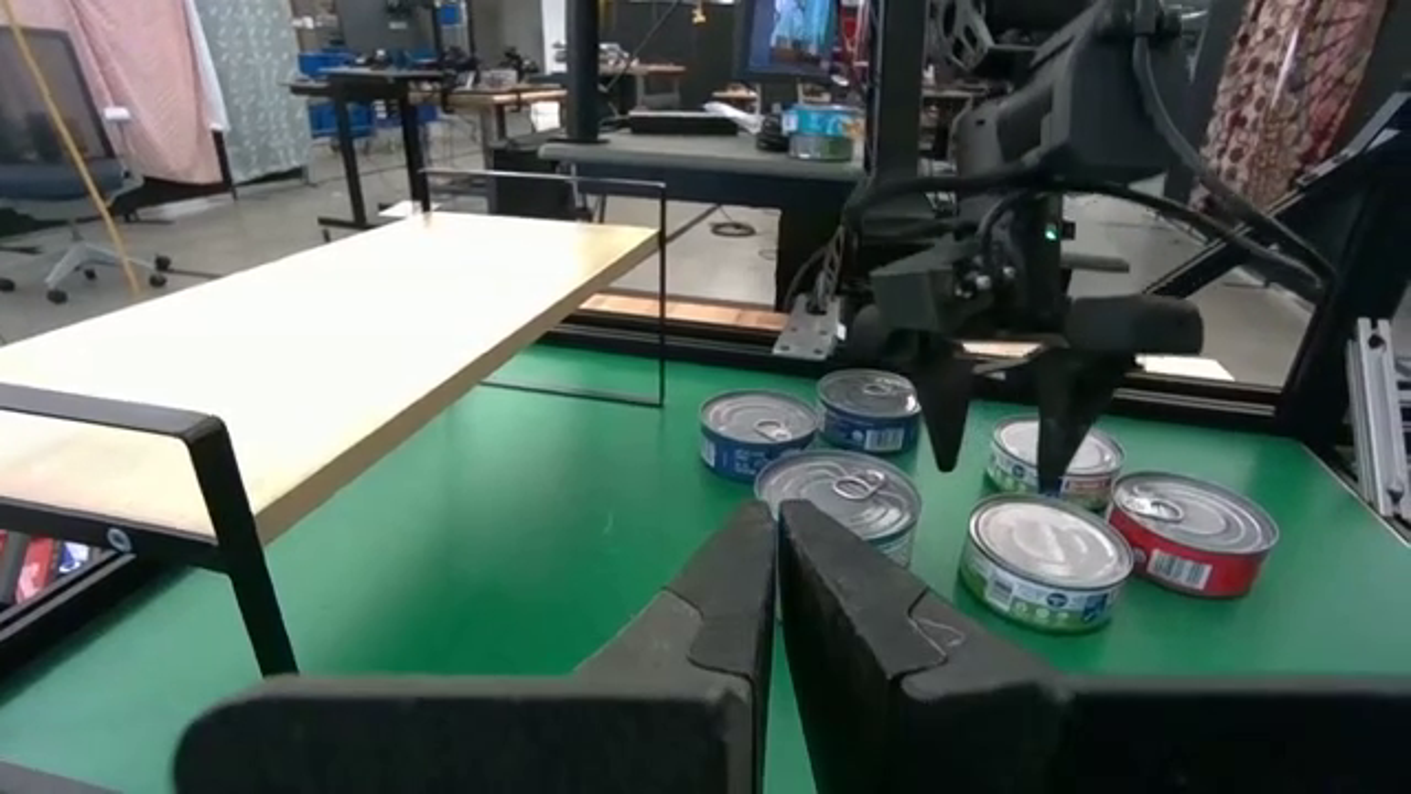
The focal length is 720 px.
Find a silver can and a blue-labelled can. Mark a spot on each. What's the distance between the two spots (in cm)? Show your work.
Silver can: pixel (854, 486), depth ≈ 37.8 cm
Blue-labelled can: pixel (757, 422), depth ≈ 51.1 cm
Difference in the image plane ≈ 5.3 cm
Depth difference = 51.1 - 37.8 = 13.3 cm
Total distance = √(difference in the image plane² + depth difference²) = √(5.3² + 13.3²) = 14.3 cm
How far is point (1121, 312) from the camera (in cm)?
32.3
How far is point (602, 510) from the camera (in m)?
0.462
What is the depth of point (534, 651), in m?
0.352
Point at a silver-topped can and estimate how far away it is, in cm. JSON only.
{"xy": [1046, 559], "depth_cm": 37.6}
